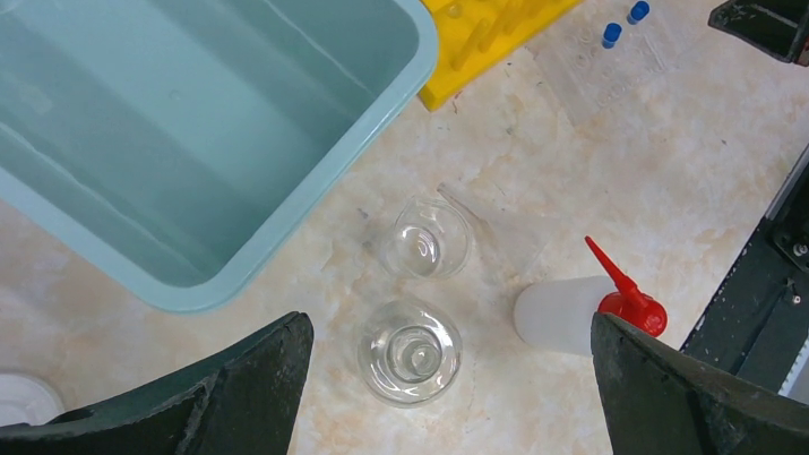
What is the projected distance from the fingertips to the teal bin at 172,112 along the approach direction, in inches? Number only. 9.5
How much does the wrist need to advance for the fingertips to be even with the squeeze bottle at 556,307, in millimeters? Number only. 130
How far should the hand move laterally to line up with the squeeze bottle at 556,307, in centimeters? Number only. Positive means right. 8.0
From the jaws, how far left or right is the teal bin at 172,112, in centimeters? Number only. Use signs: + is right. -20.9
